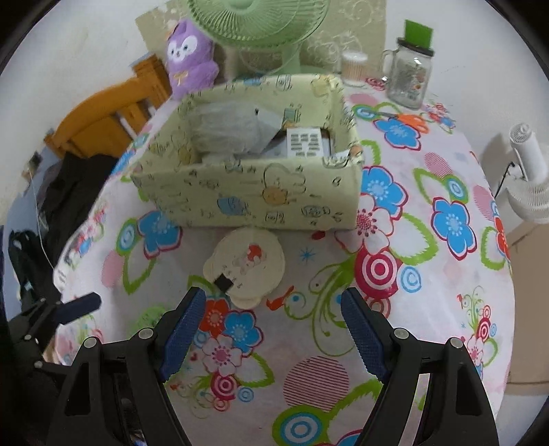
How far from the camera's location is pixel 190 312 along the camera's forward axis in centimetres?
9.2

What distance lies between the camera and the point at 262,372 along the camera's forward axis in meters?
0.16

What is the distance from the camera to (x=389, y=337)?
6.8 cm

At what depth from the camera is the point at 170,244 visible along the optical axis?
0.23 metres

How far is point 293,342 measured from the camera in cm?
17.0

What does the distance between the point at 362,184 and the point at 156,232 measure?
26.3 centimetres

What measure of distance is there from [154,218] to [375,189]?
11.27 inches

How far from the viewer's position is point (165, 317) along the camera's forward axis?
0.08 metres

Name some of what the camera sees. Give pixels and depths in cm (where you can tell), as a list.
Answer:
- white remote (305, 144): 23.1 cm
- purple plush toy (190, 57)
- green lid (418, 35)
- cream gadget (247, 266): 19.8 cm
- green desk fan (260, 31)
- plastic bag (226, 132): 20.5 cm

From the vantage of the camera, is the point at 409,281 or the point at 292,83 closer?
the point at 409,281

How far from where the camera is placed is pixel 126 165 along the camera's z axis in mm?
330

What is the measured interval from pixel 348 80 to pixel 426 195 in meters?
0.30

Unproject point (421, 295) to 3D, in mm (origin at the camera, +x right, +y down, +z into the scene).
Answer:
(147, 60, 166)

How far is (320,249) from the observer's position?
20.5 centimetres

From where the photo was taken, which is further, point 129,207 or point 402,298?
point 129,207

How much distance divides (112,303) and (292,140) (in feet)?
1.02

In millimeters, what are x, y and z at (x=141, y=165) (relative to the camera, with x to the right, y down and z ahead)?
(-123, -65, 164)

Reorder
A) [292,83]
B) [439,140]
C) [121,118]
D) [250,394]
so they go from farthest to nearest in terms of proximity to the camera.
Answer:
[121,118] > [439,140] > [292,83] > [250,394]
